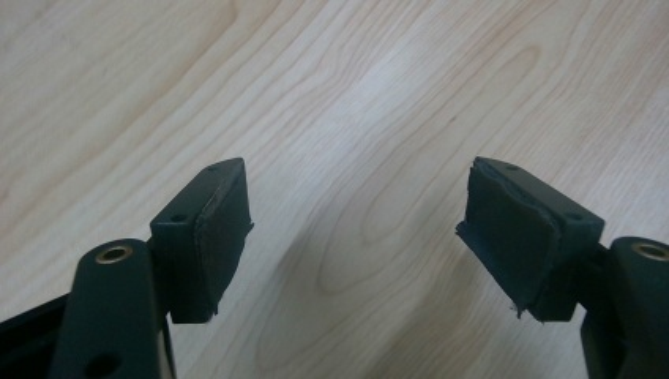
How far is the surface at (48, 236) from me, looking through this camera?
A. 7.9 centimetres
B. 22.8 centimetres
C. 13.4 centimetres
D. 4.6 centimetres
C. 13.4 centimetres
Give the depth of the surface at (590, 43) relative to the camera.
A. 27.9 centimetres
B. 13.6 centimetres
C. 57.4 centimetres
B. 13.6 centimetres
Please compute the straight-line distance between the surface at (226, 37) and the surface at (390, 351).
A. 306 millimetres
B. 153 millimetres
B. 153 millimetres
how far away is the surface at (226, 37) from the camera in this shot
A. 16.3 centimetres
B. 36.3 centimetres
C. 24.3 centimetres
A. 16.3 centimetres
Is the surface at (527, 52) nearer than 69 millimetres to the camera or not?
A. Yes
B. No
B. No
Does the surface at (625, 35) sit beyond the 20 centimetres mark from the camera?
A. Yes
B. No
B. No
